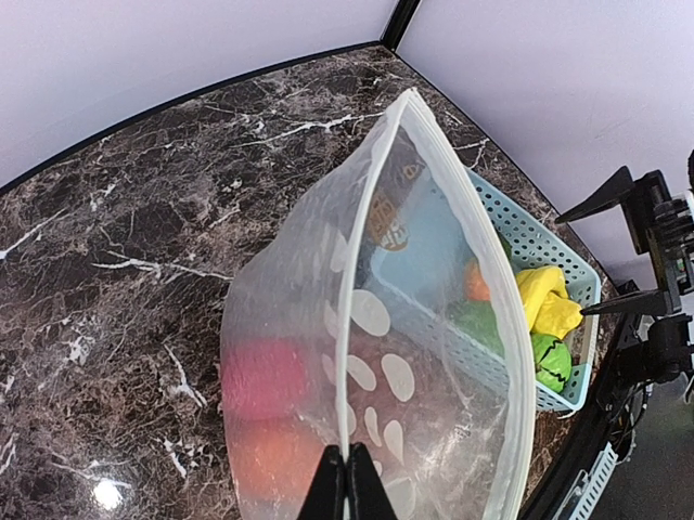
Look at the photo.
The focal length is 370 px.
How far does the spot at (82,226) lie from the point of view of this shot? ~35.4 cm.
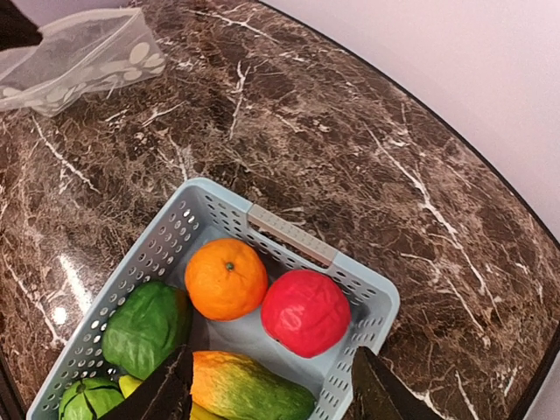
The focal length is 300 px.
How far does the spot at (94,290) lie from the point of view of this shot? ~29.3 cm.
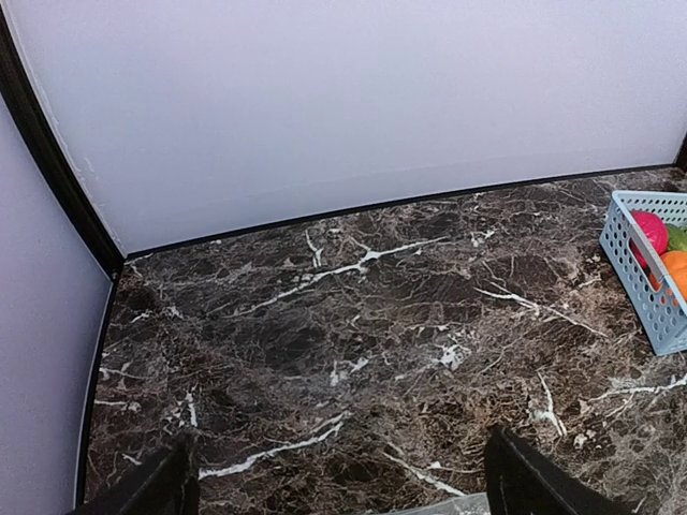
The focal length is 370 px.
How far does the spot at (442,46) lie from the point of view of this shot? ~39.6 cm.
